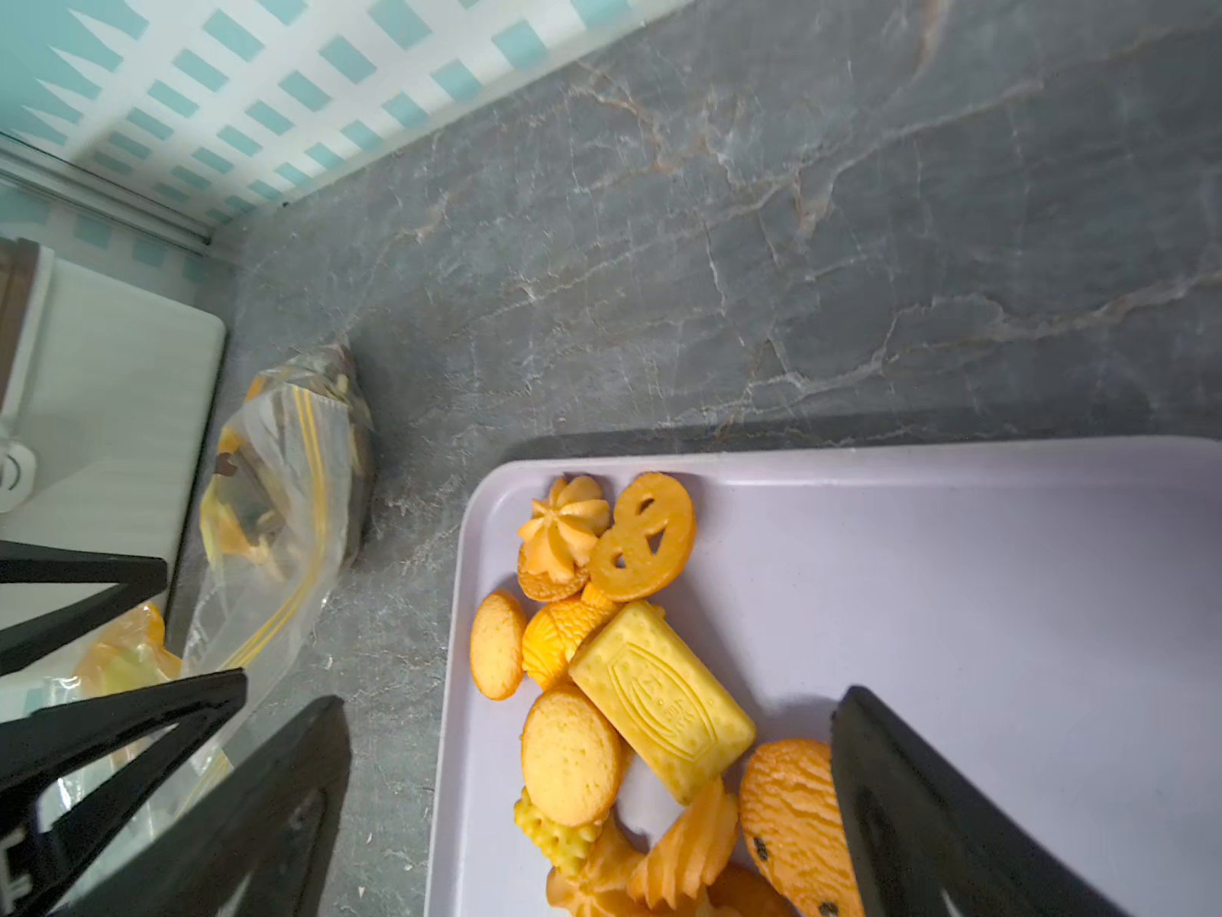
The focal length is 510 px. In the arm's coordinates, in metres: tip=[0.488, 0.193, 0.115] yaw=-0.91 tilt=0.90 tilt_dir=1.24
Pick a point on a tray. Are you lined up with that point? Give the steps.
Tray: at (1071, 597)
Where the gripper would land if lowered vertically: (752, 670)
Gap right in the picture ≈ 0.084 m
Gap up in the picture ≈ 0.023 m
Picture right, in the arm's axes = (cos(yaw), sin(yaw)) = (cos(-0.91), sin(-0.91)) = (0.614, -0.790)
Picture up, in the arm's axes = (-sin(yaw), cos(yaw)) = (0.790, 0.614)
Move = gap right · picture right + gap up · picture up = 0.084 · (0.614, -0.790) + 0.023 · (0.790, 0.614) = (0.070, -0.052) m
Target = tip + move = (0.488, 0.193) + (0.070, -0.052) = (0.558, 0.141) m
Length of the move = √(0.070² + (-0.052)²) = 0.087 m
Lined up (within 0.02 m)? 0.087 ≥ 0.02, so no
